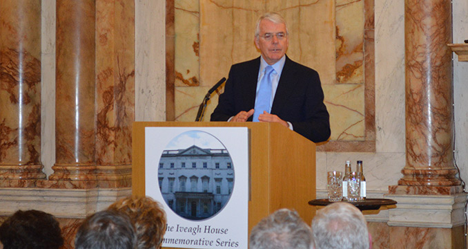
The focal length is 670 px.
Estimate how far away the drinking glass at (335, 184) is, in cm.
460.9
